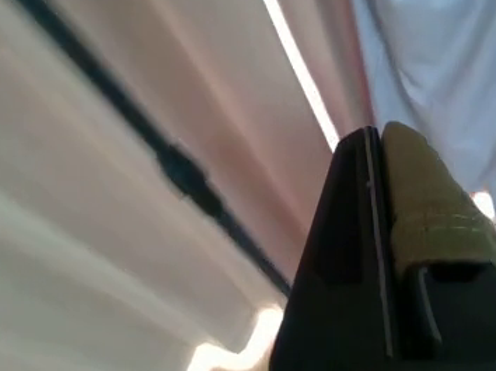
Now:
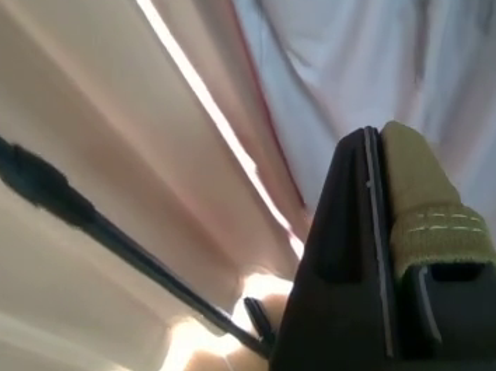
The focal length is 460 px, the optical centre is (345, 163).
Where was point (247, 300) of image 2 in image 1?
hidden
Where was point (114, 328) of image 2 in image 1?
[210, 304]
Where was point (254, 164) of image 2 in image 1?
hidden
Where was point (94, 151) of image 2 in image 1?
[220, 149]
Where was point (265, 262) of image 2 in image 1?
hidden
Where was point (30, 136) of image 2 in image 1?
[172, 131]
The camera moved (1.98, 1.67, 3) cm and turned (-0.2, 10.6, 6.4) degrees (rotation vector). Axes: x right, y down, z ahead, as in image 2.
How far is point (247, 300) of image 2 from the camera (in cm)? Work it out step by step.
Same point in image 1: hidden, so can't triangulate
Depth: about 105.8 cm
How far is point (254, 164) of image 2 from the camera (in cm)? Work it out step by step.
Same point in image 1: hidden, so can't triangulate
Depth: about 76.7 cm
